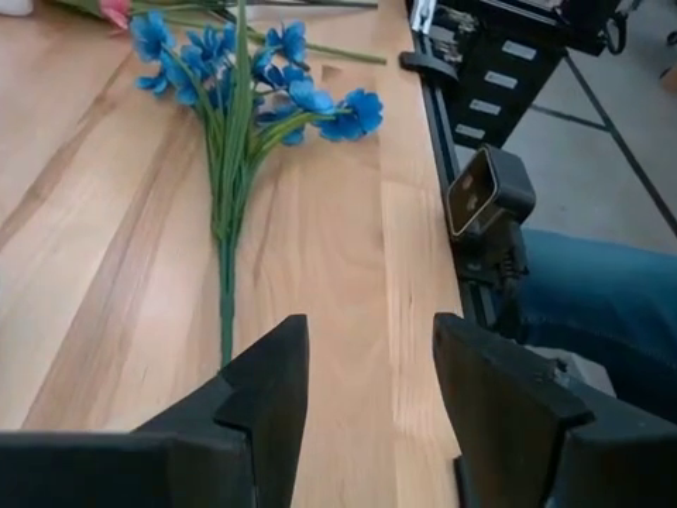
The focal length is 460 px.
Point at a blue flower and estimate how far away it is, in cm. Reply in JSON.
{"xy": [150, 34], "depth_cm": 29.7}
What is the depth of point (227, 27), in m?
0.290
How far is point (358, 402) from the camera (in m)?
0.207
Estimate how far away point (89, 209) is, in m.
0.232
